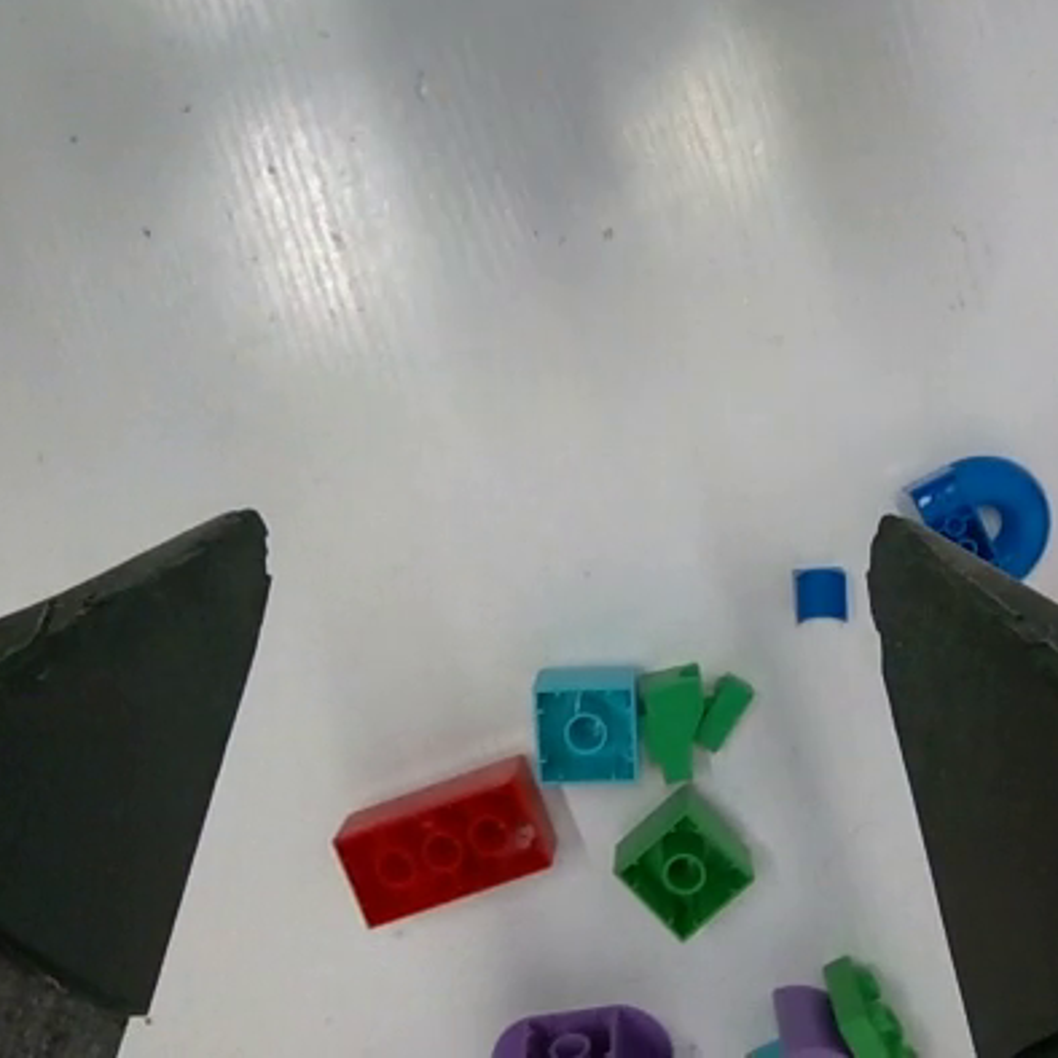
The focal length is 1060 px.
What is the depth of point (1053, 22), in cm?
32.3
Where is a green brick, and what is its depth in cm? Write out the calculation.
Position in the image: (683, 863)
Opposite edges: (647, 820), (724, 907)
Apparent span = sqrt((724 - 647)^2 + (907 - 820)^2) = 116 px
Actual span: about 3.6 cm
Depth = focal length * actual span / apparent span = 1060 * 3.6 / 116 = 32.9 cm
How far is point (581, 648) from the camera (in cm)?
34.6
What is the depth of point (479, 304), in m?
0.339
